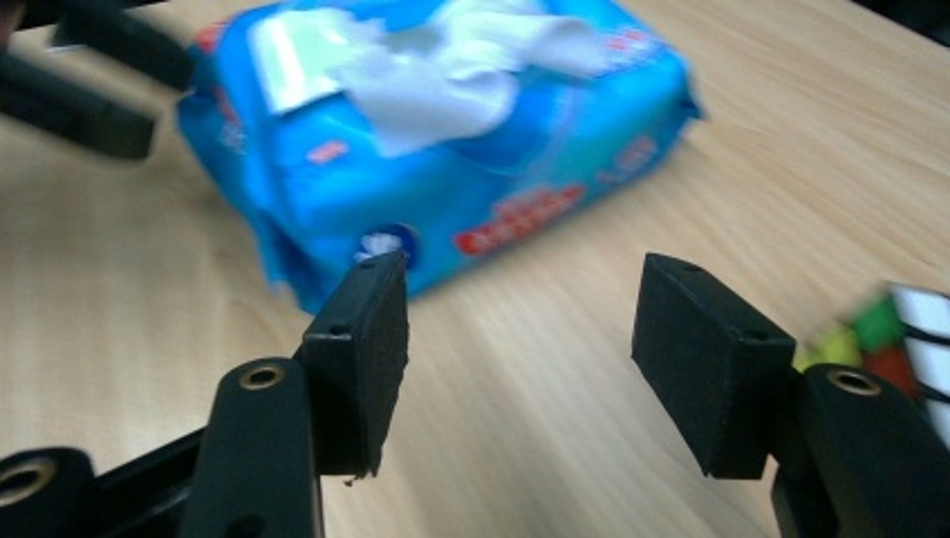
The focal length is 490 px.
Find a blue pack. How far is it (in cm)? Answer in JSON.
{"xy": [417, 142], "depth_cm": 17.4}
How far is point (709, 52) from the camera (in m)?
0.32
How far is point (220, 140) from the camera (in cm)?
19.1
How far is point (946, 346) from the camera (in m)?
0.13
